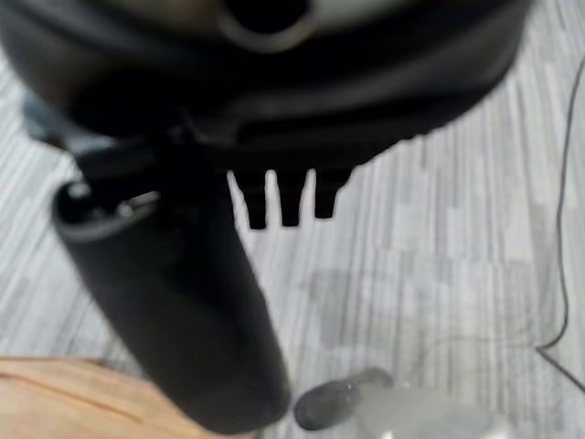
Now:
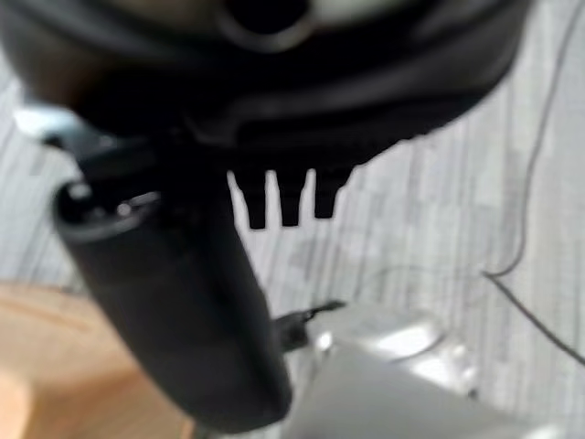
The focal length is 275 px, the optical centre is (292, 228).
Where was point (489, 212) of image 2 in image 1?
[522, 267]
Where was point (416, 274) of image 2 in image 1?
[456, 336]
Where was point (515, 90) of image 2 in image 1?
[530, 145]
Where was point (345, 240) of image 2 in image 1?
[377, 298]
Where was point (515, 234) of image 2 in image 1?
[553, 290]
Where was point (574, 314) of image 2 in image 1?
out of view
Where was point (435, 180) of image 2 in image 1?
[462, 237]
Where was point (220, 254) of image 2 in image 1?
on the gripper
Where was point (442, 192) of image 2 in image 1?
[471, 248]
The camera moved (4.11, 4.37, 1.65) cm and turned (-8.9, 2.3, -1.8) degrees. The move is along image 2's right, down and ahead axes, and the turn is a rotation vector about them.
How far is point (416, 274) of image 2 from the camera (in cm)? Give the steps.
In image 1: (456, 336)
Lens distortion: small
Without the rotation = (456, 336) rotated by (8.9, -2.3, 1.8) degrees = (432, 292)
Parallax in y = 292 - 274 = 18 px
Pixels from centre = 292 - 228 = 64 px
Depth = (focal length · move down - pixels from centre · move ahead) / parallax = (275 · 4.37 - 64 · 1.65) / 18 = (1201.75 - 105.6) / 18 = 1096.15 / 18 = 60.9 cm
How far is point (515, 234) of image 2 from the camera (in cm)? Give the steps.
In image 1: (553, 290)
Lens distortion: small
Without the rotation = (553, 290) rotated by (8.9, -2.3, 1.8) degrees = (526, 252)
Parallax in y = 252 - 234 = 18 px
Pixels from centre = 252 - 228 = 24 px
Depth = (focal length · move down - pixels from centre · move ahead) / parallax = (275 · 4.37 - 24 · 1.65) / 18 = (1201.75 - 39.6) / 18 = 1162.15 / 18 = 64.6 cm
